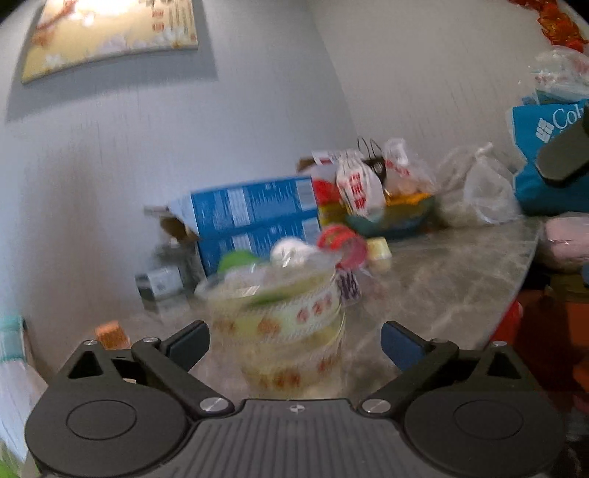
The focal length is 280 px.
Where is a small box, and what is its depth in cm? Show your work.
Location: (234, 210)
Edge pixels: (238, 183), (247, 231)
Size in pixels = √((247 − 238)² + (231 − 183)²) = 49 px
Real size ≈ 10.8 cm
Depth = focal length × real size / size in pixels = 280 × 10.8 / 49 = 61.7 cm
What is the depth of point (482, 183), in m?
0.510
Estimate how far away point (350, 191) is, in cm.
63.0
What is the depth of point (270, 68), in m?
0.918
